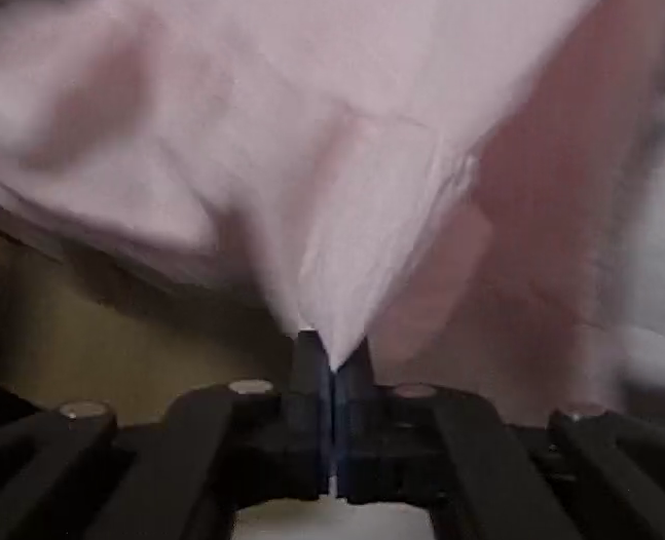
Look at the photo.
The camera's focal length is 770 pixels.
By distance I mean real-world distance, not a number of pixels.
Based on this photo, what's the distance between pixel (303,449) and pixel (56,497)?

3.3 centimetres

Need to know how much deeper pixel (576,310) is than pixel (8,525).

8.9 centimetres

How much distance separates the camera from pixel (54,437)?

8.3 centimetres

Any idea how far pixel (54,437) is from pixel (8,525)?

2.1 centimetres

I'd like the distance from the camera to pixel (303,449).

9.4 centimetres

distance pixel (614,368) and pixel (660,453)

7.3 centimetres

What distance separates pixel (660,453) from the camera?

8.1 centimetres

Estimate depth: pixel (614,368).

15.1 centimetres

